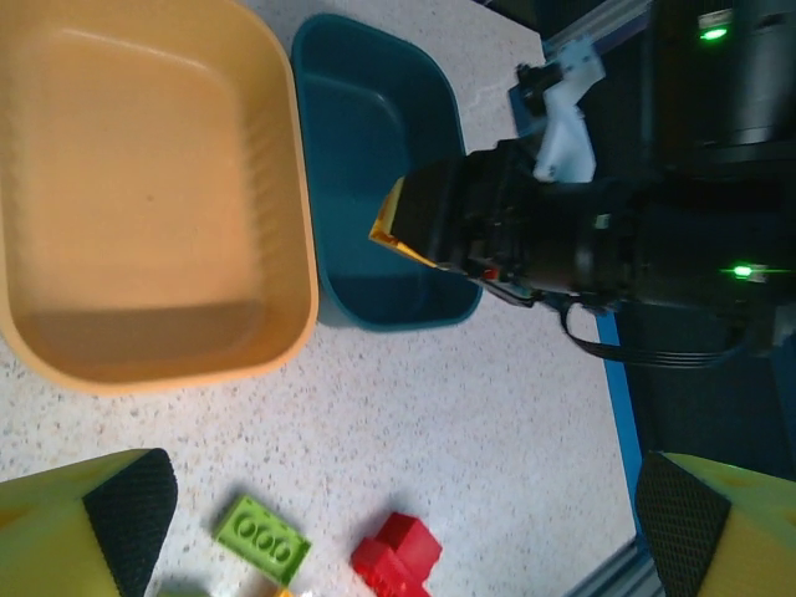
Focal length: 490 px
Picture this frame reflected across its horizontal center line. On which side of the red lego near [398, 552], right or left, does the green lego near [263, 539] land? left
If the green lego near [263, 539] were nudged away from the picture's centre line, which way would it travel, right or left? left
